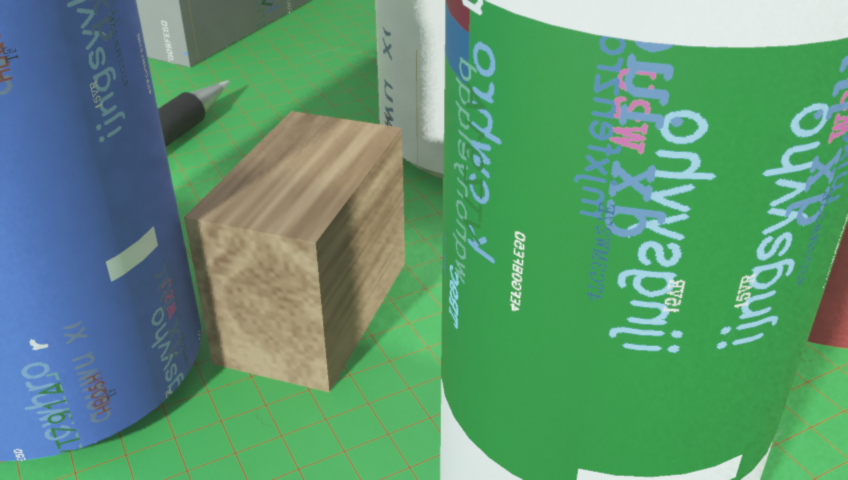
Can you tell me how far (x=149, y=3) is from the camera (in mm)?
359

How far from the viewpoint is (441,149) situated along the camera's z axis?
0.911 ft

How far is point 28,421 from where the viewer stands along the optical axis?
17.8 cm

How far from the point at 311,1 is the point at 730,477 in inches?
14.12

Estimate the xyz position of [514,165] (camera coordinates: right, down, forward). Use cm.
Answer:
(1.1, -0.9, 10.8)

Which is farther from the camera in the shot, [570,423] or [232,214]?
[232,214]

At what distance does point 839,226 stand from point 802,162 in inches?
0.78

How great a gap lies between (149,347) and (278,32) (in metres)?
0.246

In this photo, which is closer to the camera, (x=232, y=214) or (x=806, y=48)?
(x=806, y=48)

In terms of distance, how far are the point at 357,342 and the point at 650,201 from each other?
5.24 inches

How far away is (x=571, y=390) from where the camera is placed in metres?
0.121

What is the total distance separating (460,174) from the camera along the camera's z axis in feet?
0.392

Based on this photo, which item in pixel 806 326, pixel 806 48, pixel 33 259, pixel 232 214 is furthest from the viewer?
pixel 232 214

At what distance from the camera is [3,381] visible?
6.73 inches

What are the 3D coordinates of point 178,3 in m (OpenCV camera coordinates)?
(-0.101, -0.097, 0.352)

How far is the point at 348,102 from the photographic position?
34.1 centimetres

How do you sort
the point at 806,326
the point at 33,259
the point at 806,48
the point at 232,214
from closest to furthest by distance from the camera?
the point at 806,48
the point at 806,326
the point at 33,259
the point at 232,214

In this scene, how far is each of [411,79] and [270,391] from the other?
0.113m

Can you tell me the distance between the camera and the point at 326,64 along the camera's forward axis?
0.371 meters

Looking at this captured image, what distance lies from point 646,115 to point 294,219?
0.360 ft

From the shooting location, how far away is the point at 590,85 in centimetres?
9.5

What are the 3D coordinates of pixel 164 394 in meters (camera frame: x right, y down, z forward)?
(-0.060, 0.036, 0.198)

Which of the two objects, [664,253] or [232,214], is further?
[232,214]
